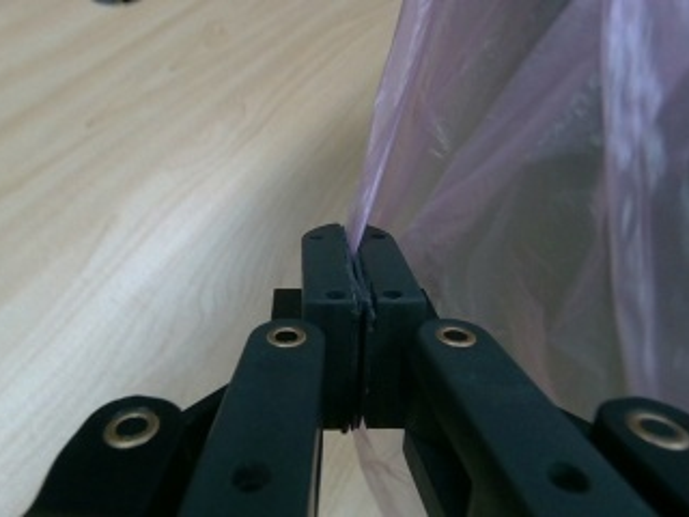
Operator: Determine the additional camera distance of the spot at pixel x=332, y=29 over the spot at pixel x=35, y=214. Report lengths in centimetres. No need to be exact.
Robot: Approx. 14 cm
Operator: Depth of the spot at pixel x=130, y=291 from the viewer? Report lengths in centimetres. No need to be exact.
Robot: Approx. 23 cm
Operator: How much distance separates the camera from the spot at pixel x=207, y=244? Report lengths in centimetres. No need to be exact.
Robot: Approx. 25 cm
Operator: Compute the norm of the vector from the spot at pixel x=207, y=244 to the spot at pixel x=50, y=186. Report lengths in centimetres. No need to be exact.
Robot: Approx. 10 cm
